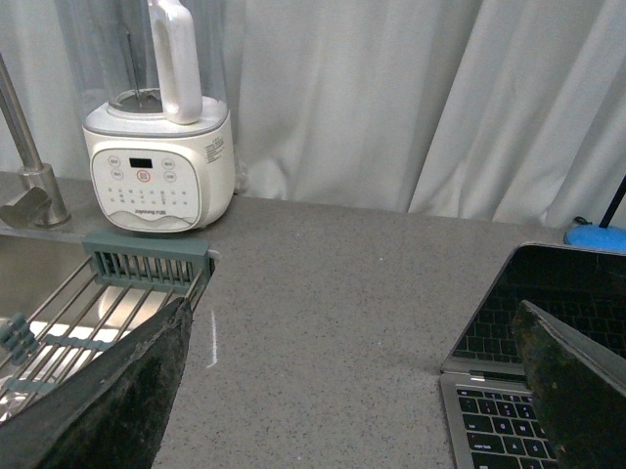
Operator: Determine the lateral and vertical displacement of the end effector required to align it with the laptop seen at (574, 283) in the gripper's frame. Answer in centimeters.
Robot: 19.7cm right, then 11.6cm down
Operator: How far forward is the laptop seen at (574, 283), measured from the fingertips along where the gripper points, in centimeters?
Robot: 16.8cm
